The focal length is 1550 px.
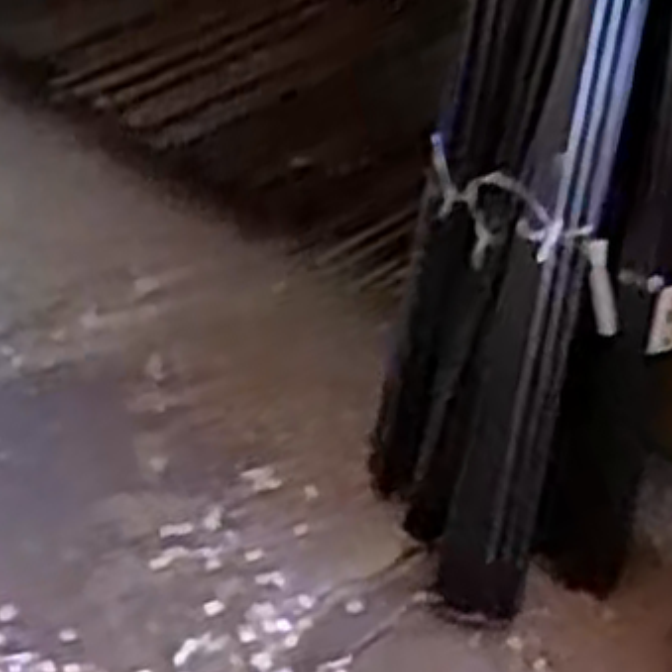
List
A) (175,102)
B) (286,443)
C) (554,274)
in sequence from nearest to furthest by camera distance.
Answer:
(554,274)
(286,443)
(175,102)

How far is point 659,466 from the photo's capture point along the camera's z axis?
178.8 centimetres

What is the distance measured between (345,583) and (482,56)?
0.634m

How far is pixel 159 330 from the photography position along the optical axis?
234.0 centimetres

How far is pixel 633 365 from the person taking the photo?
1.700 m

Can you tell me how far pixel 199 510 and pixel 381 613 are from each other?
307mm

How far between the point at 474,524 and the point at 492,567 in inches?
2.19

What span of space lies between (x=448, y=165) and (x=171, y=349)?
0.680 meters

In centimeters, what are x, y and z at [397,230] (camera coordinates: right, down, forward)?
(9.1, -15.4, 228.6)

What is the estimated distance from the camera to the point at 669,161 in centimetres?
165.1

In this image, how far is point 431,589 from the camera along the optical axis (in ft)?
5.895

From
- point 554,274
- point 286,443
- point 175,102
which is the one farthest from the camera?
point 175,102

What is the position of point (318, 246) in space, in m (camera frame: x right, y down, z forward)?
(-0.024, -0.125, 2.209)

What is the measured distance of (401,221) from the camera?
2.287 metres

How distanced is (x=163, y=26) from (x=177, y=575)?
106.4cm

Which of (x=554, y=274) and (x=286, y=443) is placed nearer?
(x=554, y=274)

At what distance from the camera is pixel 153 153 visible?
2543 millimetres

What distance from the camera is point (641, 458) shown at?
5.843 feet

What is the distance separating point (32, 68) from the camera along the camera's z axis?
2547 mm

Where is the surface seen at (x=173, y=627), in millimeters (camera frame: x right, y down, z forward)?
(-187, 337, 1804)

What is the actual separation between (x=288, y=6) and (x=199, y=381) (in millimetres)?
595

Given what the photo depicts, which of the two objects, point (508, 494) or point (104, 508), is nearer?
point (508, 494)
